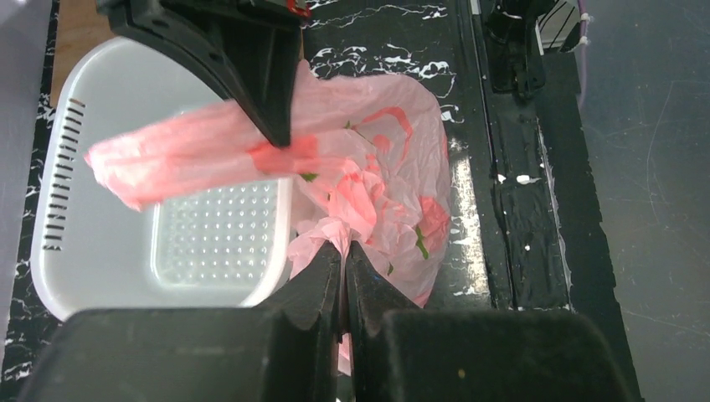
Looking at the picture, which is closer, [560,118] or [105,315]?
[105,315]

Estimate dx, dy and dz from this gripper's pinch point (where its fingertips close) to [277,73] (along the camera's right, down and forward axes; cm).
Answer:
(-4.5, -10.6, 9.3)

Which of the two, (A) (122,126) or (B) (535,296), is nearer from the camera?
(B) (535,296)

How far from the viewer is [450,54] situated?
0.534 metres

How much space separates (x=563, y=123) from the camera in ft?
1.599

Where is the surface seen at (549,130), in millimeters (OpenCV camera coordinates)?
(273, -101, 488)

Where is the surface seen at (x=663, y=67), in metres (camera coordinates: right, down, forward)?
(0.428, -0.186, 0.485)

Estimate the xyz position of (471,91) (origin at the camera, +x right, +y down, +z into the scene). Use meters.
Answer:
(0.177, -0.162, 0.517)

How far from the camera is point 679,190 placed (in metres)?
0.450

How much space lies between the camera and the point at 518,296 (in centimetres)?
45.3

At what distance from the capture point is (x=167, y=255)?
52.4cm

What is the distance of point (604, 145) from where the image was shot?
474 millimetres

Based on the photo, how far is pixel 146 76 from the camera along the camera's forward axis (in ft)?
1.593

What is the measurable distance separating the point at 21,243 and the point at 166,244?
254 millimetres

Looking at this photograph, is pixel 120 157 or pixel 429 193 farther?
pixel 429 193

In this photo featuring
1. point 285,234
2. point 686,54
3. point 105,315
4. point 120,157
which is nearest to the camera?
point 105,315

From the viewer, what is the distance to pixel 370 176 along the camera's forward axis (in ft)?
0.995

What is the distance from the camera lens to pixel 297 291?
0.090m

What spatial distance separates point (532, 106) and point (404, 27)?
22.5cm

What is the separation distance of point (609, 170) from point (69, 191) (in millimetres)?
671

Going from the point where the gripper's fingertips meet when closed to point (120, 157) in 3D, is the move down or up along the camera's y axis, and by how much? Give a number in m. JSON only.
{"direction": "up", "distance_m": 0.041}

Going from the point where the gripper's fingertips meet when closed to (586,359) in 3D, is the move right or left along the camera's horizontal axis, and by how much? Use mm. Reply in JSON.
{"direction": "right", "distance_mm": 23}

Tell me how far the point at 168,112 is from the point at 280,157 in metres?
0.394

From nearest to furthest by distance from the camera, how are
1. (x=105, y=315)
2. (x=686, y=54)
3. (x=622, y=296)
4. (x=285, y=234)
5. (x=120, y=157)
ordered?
1. (x=105, y=315)
2. (x=120, y=157)
3. (x=285, y=234)
4. (x=622, y=296)
5. (x=686, y=54)

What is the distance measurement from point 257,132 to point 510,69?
0.419 m

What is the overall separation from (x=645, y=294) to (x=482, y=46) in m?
0.389

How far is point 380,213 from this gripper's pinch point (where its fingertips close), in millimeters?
161
